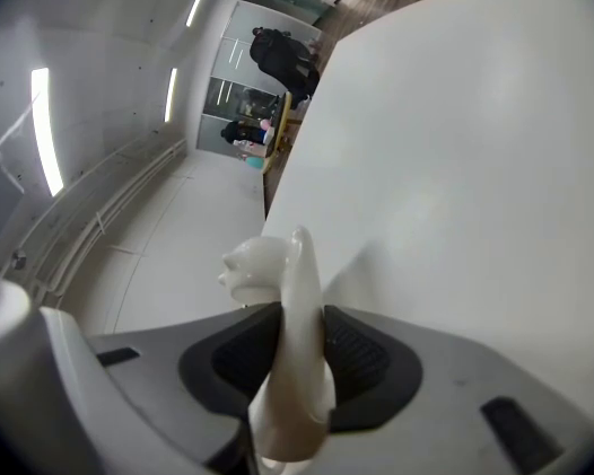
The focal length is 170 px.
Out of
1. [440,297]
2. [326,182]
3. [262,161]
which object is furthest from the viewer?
[262,161]

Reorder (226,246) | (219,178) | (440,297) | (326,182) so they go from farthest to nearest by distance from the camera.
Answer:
(219,178), (226,246), (326,182), (440,297)

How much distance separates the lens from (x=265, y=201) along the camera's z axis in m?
4.385

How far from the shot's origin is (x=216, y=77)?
308.6cm

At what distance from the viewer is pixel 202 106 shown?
11.676 feet

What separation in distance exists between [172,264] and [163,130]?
4.239 m

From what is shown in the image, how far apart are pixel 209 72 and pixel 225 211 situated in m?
3.764

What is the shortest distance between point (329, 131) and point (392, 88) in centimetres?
11.6

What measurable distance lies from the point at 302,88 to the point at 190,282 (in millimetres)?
2861

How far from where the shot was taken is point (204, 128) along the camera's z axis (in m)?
4.004

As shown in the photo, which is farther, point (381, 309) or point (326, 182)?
point (326, 182)

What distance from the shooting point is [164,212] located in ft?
9.159

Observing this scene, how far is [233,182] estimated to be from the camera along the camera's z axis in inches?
169.52

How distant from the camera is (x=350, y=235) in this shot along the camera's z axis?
0.532 feet

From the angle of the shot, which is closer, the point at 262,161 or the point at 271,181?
the point at 262,161

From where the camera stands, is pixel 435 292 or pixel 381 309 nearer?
pixel 435 292

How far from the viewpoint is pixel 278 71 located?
1.135m

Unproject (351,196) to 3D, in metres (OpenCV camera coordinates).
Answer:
(0.056, -0.041, 0.166)

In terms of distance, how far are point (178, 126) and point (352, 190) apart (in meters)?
5.913

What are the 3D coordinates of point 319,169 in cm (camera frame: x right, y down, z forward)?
(3.2, -9.9, 23.6)

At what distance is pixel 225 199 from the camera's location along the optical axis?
12.349 feet

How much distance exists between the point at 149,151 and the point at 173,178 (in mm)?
1147

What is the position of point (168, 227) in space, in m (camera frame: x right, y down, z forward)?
(-2.298, -0.136, 2.651)
